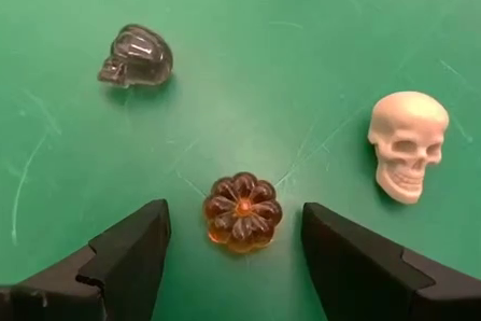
Query: Could you tell me the side and height adjustment to line the gripper up with the orange pumpkin trinket located at <242, 212>?
Result: 0.1 cm to the right / 0.2 cm up
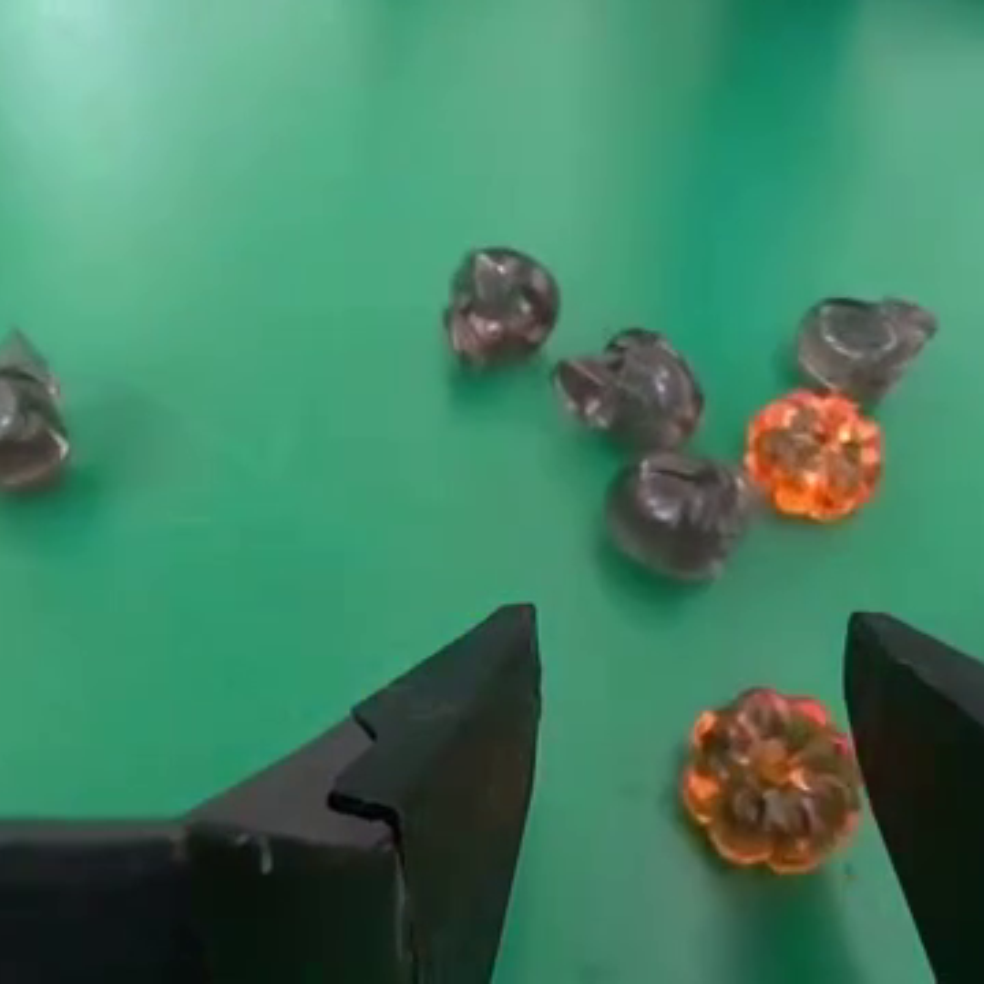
Query: Could you tell me the side and height adjustment to line the gripper up with the orange pumpkin trinket?
Result: 0.9 cm to the right / 1.8 cm down
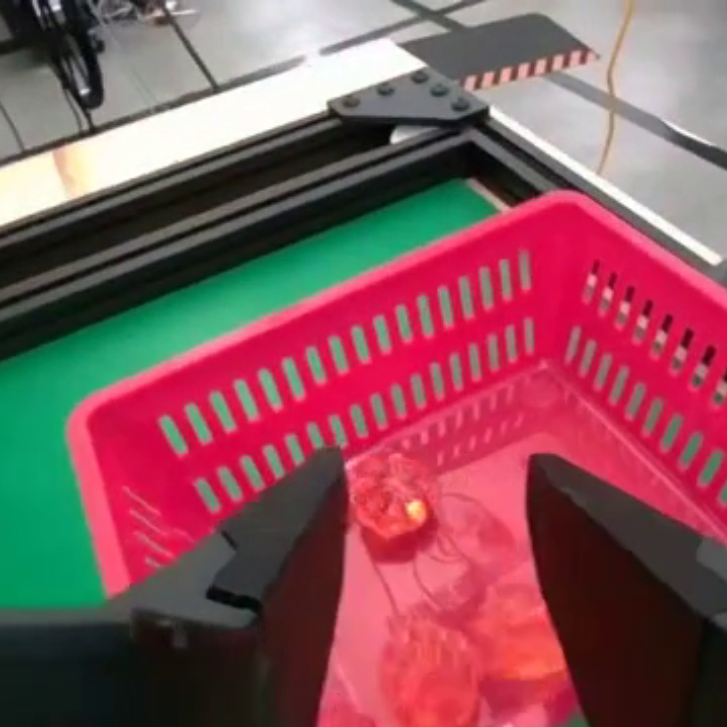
Query: Could you tell me the side and height adjustment to line the gripper up with the orange-brown trinket located at <389, 499>?
Result: 0.8 cm to the left / 4.9 cm down
